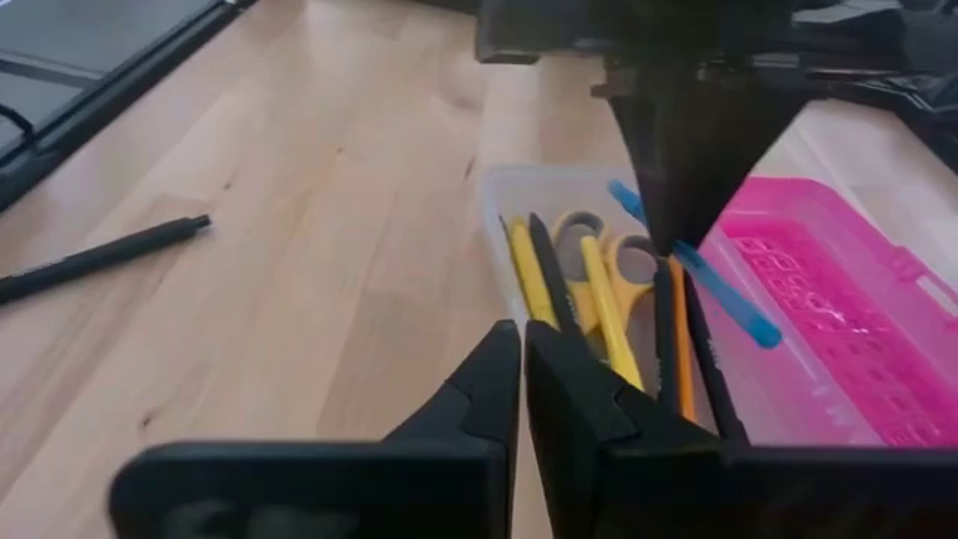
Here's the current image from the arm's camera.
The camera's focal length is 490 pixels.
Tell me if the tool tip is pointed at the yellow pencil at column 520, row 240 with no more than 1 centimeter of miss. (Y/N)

N.

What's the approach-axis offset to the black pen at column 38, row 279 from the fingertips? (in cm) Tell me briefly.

Looks like 10.4 centimeters.

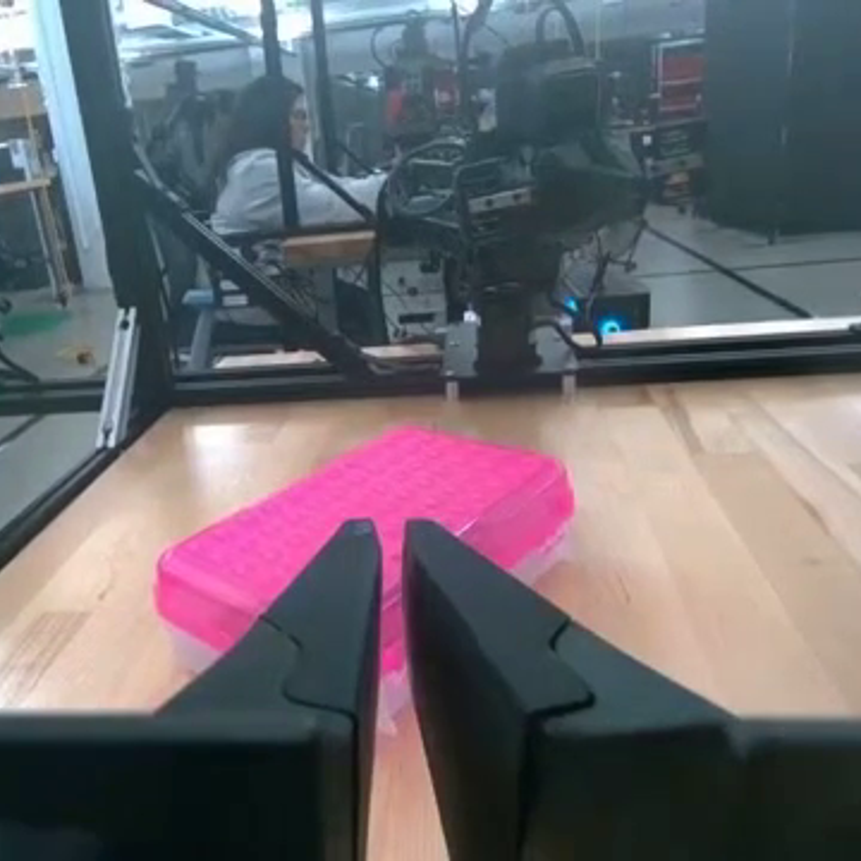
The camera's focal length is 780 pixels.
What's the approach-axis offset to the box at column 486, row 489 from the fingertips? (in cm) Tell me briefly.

Looks like 27.5 centimeters.

